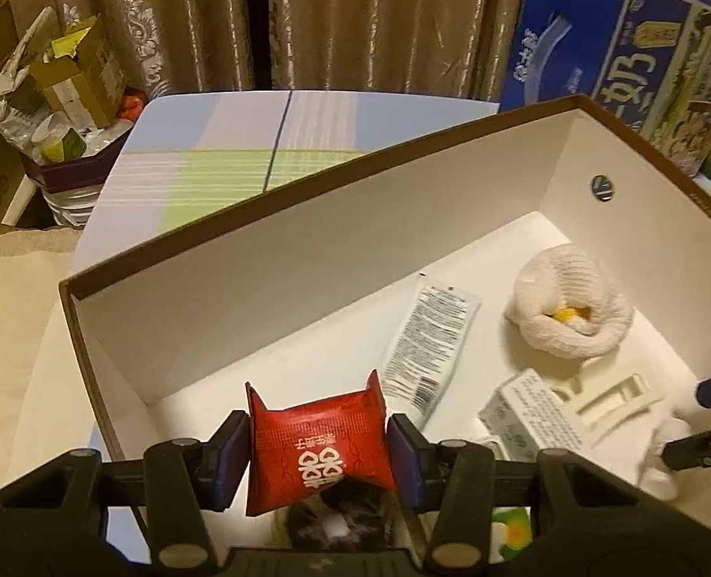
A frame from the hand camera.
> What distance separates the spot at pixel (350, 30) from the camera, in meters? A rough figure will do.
Its depth is about 1.21 m.
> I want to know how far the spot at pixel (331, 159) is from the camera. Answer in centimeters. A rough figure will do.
It's 40 cm away.
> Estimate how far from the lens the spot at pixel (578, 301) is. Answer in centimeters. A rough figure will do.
24 cm or so.
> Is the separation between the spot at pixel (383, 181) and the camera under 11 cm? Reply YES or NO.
NO
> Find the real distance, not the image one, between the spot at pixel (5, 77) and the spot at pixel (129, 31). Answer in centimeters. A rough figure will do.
Best guess: 70 cm.
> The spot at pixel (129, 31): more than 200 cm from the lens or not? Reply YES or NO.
NO
